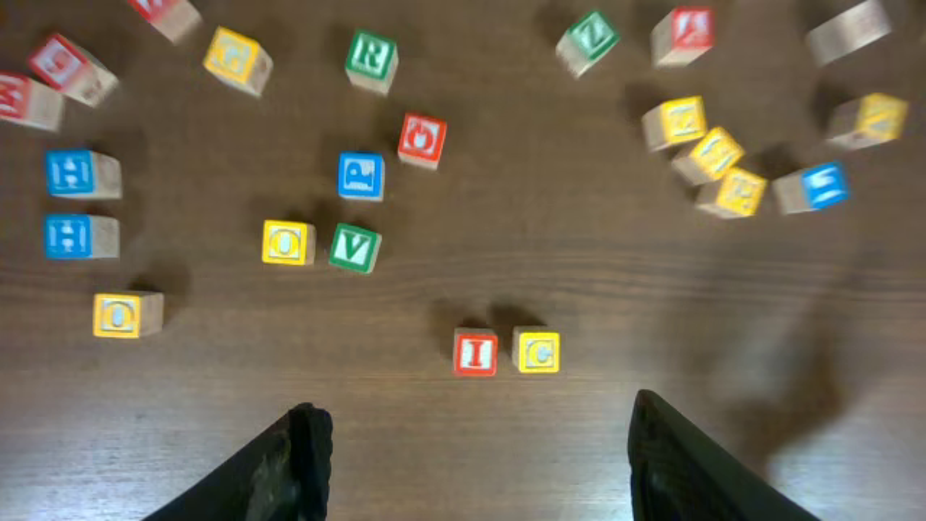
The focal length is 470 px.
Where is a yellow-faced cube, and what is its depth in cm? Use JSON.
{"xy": [287, 236], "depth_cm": 33.8}
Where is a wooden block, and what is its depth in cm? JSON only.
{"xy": [126, 310], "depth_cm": 33.1}
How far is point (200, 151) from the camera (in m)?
0.362
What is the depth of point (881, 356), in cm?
40.5
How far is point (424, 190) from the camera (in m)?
0.375
